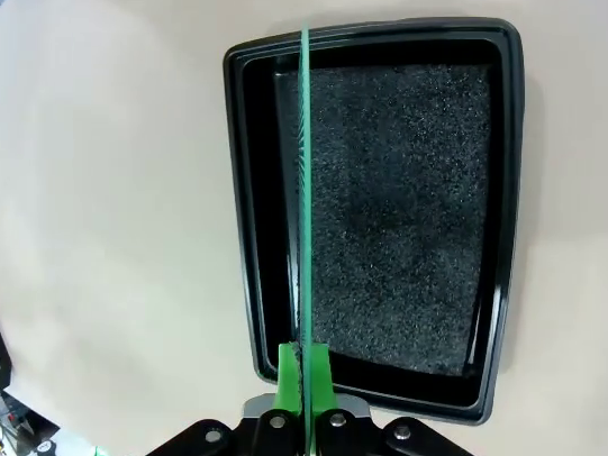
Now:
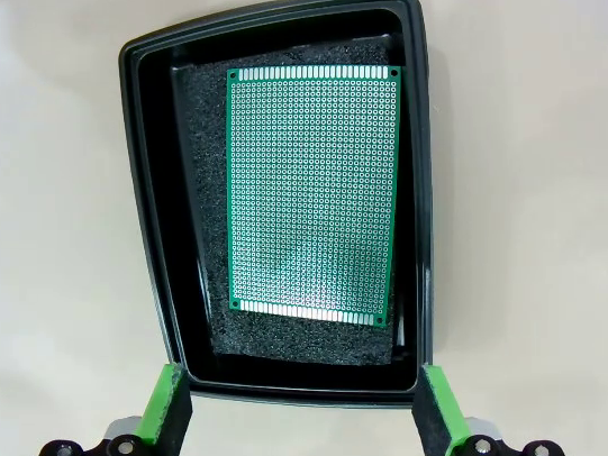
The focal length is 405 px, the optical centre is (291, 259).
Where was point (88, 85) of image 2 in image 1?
[190, 78]
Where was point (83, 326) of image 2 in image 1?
[171, 302]
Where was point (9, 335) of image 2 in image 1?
[96, 302]
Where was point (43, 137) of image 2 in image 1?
[143, 123]
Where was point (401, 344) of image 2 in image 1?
[471, 362]
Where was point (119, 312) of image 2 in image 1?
[208, 294]
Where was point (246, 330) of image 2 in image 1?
[329, 327]
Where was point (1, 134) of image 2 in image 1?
[101, 115]
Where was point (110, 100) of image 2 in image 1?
[212, 95]
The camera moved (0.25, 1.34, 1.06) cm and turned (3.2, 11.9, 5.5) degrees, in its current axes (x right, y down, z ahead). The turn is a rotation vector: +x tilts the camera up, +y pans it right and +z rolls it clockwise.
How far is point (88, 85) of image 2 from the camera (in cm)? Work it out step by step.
Match in image 1: (190, 78)
Lens distortion: too large to triangulate
Estimated depth ≈ 21.2 cm
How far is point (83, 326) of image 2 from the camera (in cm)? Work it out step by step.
Match in image 1: (171, 302)
Lens distortion: too large to triangulate
Estimated depth ≈ 26.8 cm
